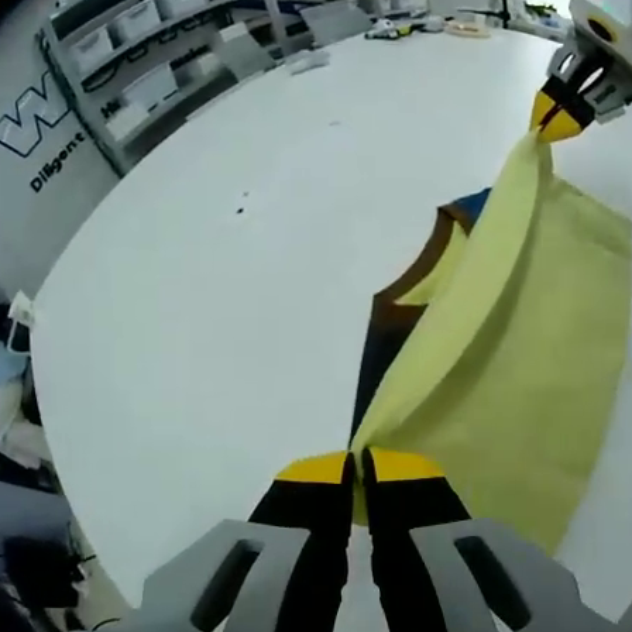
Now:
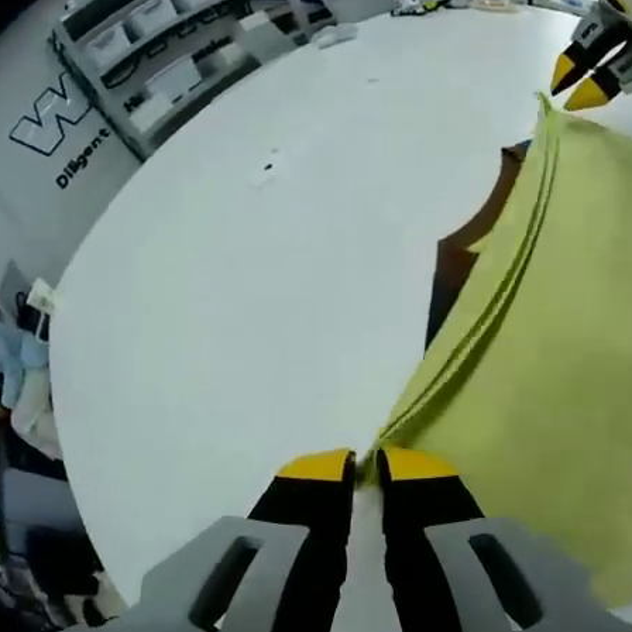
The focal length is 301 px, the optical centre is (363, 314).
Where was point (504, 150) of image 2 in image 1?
[439, 208]
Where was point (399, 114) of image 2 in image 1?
[357, 164]
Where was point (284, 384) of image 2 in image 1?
[257, 404]
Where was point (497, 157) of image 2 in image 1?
[435, 213]
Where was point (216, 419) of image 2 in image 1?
[204, 431]
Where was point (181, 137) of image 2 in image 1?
[157, 157]
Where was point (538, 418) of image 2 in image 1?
[440, 434]
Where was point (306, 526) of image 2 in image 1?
on the gripper
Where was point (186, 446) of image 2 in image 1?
[179, 453]
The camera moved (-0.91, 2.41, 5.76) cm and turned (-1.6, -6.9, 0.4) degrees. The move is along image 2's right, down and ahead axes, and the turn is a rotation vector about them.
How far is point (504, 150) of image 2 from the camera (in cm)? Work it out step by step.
Same point in image 1: (439, 208)
Lens distortion: too large to triangulate
Depth by eye ≈ 20.8 cm
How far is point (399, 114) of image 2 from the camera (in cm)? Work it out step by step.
Same point in image 1: (357, 164)
Lens distortion: too large to triangulate
Depth by eye ≈ 28.1 cm
